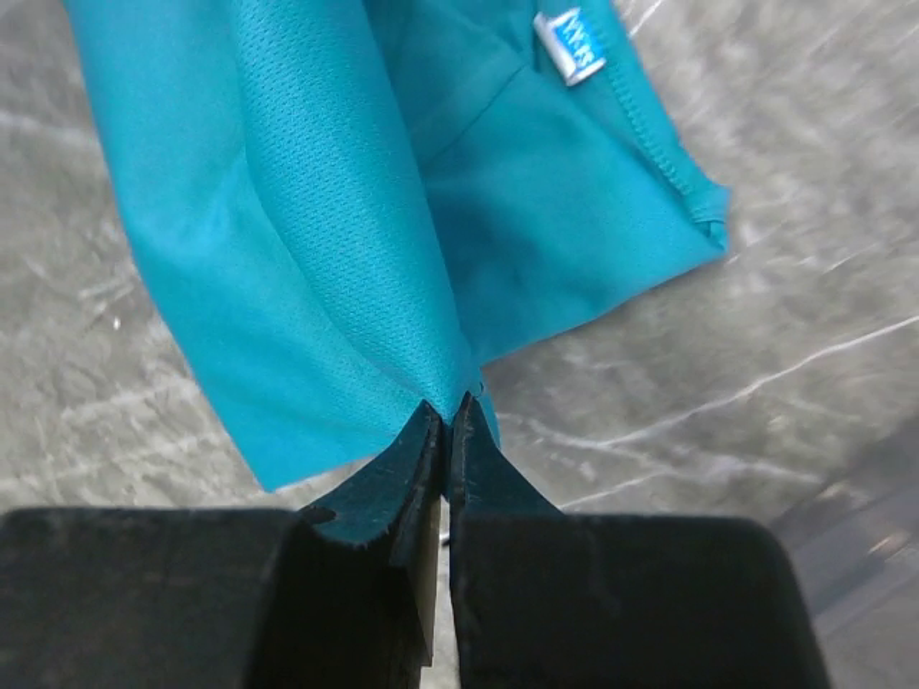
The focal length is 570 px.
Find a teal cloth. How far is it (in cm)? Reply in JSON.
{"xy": [375, 200], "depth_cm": 12.9}
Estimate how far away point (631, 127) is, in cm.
21.4
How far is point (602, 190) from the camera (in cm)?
21.5
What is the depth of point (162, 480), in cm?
27.9
